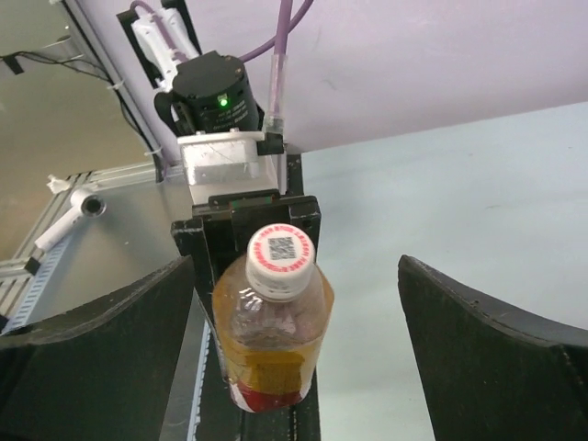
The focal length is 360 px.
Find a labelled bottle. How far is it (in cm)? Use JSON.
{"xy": [272, 298], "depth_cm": 16.6}
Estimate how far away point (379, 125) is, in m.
0.812
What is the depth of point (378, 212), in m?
0.629
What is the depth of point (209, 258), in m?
0.254
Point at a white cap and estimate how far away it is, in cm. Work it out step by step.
Location: (280, 250)
Edges: (280, 224), (280, 299)
Span in pixels = 299 - 224 = 75 px
True span ≈ 3.4 cm
Distance from the camera = focal length · true span / span in pixels = 360 · 3.4 / 75 = 16.3 cm
